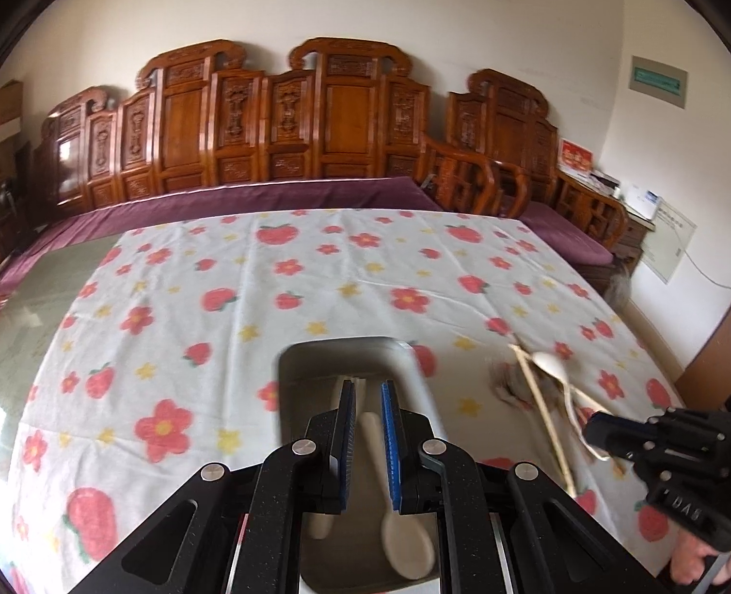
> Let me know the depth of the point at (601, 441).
12.4 centimeters
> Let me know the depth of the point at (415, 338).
35.5 centimeters
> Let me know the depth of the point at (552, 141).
126.3 centimeters
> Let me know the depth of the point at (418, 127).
115.5 centimeters
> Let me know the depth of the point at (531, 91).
110.9 centimeters
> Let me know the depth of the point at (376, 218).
61.9 centimeters
